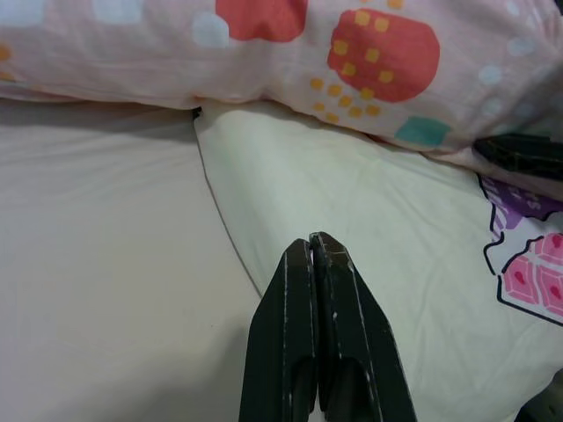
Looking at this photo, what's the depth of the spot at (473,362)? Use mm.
Maybe 222 mm.
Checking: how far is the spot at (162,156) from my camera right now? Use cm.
The camera is 31.5 cm from the spot at (162,156).
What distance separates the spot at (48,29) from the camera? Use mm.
248 mm or so.
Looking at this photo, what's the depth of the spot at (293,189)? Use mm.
Maybe 256 mm.
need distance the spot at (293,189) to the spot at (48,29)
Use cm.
It's about 20.0 cm.
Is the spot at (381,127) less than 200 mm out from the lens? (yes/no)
no
